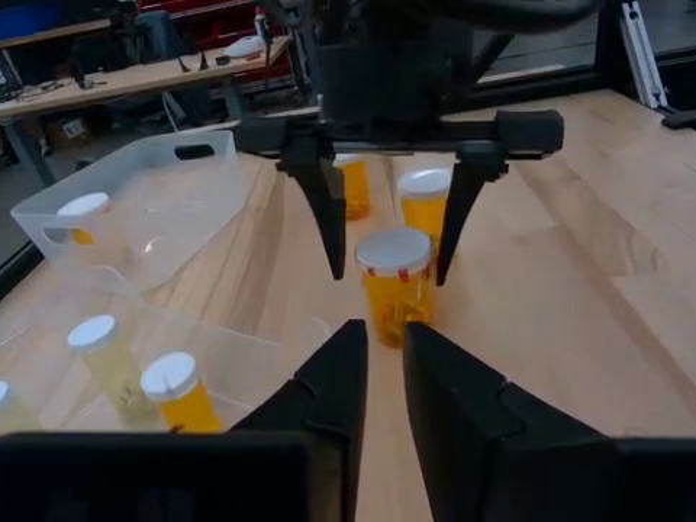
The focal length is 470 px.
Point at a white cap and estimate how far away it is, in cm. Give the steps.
Pixel: (170, 376)
Edge pixels: (141, 377), (196, 377)
Size in pixels = 196 - 141 = 55 px
Real size ≈ 2.7 cm
Distance from the camera = focal length * real size / size in pixels = 470 * 2.7 / 55 = 23.1 cm
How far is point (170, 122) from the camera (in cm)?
352.8
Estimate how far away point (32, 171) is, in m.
2.83
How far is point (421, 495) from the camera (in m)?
0.22
